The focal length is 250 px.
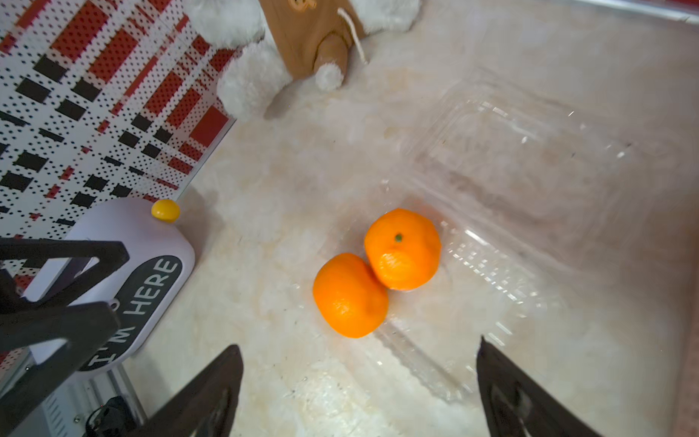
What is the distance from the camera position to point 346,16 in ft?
1.09

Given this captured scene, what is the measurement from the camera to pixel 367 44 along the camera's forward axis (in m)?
0.39

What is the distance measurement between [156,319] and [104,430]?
0.431 feet

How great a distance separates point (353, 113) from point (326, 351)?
289mm

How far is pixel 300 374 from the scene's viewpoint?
288mm

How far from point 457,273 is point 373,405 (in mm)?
151

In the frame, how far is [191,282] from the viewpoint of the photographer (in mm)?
371

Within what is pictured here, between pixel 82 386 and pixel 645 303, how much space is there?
68.2 centimetres

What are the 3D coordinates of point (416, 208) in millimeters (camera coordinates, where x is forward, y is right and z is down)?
(297, 79, -11)

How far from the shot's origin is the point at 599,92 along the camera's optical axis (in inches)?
10.63

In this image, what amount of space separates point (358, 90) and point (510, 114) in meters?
0.20

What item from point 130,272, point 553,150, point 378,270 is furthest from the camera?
point 130,272

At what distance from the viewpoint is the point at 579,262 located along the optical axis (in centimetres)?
23.5

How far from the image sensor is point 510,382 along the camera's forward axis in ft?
0.25

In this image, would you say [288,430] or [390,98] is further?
[390,98]

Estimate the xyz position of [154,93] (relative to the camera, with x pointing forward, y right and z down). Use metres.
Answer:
(0.389, -0.295, -0.176)

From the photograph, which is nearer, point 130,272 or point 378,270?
point 378,270

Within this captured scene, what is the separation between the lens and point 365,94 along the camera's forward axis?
1.193ft

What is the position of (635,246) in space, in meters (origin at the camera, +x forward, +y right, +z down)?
(0.225, 0.262, 0.024)

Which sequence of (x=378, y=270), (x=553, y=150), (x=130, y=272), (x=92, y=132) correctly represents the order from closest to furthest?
(x=378, y=270) < (x=553, y=150) < (x=130, y=272) < (x=92, y=132)

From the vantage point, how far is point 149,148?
0.42 meters

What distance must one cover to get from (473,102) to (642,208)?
19.3 centimetres
